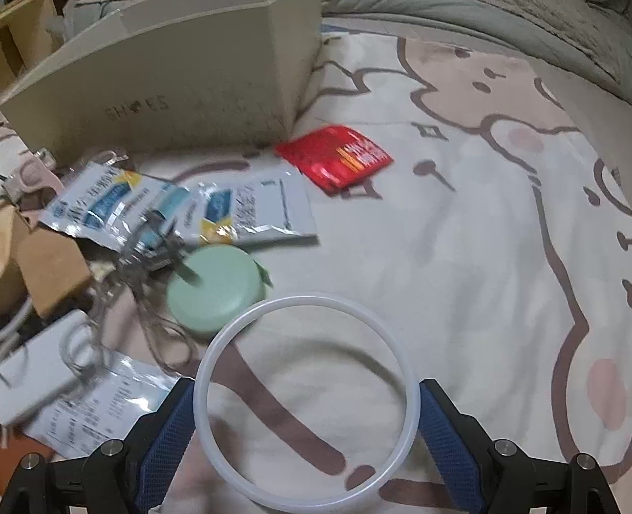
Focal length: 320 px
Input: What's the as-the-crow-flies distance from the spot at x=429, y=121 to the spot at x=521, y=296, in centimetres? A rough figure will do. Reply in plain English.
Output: The estimated distance from the spot at x=521, y=296 to the spot at x=429, y=121 is 18 cm.
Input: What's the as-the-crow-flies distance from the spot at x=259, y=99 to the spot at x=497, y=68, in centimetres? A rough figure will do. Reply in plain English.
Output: The estimated distance from the spot at x=497, y=68 to the spot at x=259, y=99 is 36 cm.
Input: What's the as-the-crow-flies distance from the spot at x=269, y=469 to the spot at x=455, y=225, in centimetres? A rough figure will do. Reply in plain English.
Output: The estimated distance from the spot at x=455, y=225 to the spot at x=269, y=469 is 17 cm.
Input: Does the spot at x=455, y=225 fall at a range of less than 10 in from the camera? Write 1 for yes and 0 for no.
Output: 1
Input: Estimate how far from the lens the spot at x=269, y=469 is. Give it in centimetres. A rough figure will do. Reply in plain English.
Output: In camera coordinates, the spot at x=269, y=469 has a depth of 11 cm.
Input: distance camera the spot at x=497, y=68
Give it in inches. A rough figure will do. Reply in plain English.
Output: The range from the camera to the spot at x=497, y=68 is 13 in.
